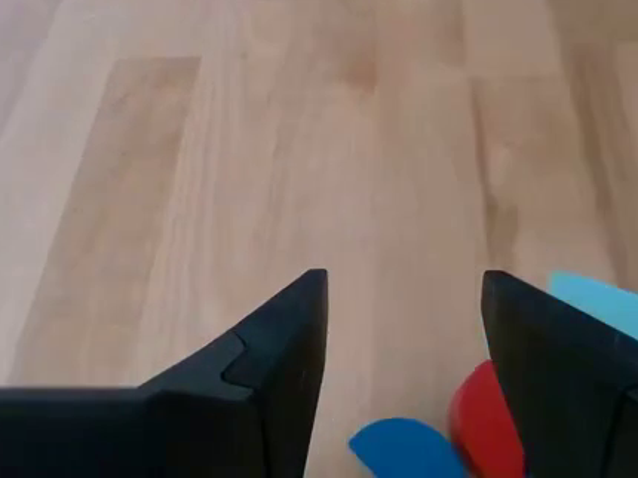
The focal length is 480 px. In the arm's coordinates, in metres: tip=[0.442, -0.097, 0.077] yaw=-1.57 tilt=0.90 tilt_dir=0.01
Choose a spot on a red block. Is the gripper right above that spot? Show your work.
Red block: pixel (488, 417)
Going straight down, the gripper lands at: (391, 378)
Offset right in the picture ≈ 0.027 m
Offset up in the picture ≈ -0.018 m
Picture right, in the arm's axes = (cos(yaw), sin(yaw)) = (cos(-1.57), sin(-1.57)) = (0.001, -1.000)
Picture up, in the arm's axes = (-sin(yaw), cos(yaw)) = (1.000, 0.001)
Move = offset right · picture right + offset up · picture up = 0.027 · (0.001, -1.000) + (-0.018) · (1.000, 0.001) = (-0.018, -0.027) m
New position = tip + move = (0.442, -0.097) + (-0.018, -0.027) = (0.424, -0.124) m
Length of the move = √((-0.018)² + (-0.027)²) = 0.032 m
Lined up (within 0.02 m)? 0.032 ≥ 0.02, so no
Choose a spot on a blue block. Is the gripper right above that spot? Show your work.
Blue block: pixel (399, 447)
Going straight down, the gripper lands at: (391, 378)
Offset right in the picture ≈ 0.001 m
Offset up in the picture ≈ -0.026 m
Picture right, in the arm's axes = (cos(yaw), sin(yaw)) = (cos(-1.57), sin(-1.57)) = (0.001, -1.000)
Picture up, in the arm's axes = (-sin(yaw), cos(yaw)) = (1.000, 0.001)
Move = offset right · picture right + offset up · picture up = 0.001 · (0.001, -1.000) + (-0.026) · (1.000, 0.001) = (-0.026, -0.001) m
New position = tip + move = (0.442, -0.097) + (-0.026, -0.001) = (0.416, -0.098) m
Length of the move = √((-0.026)² + (-0.001)²) = 0.026 m
Lined up (within 0.02 m)? 0.026 ≥ 0.02, so no
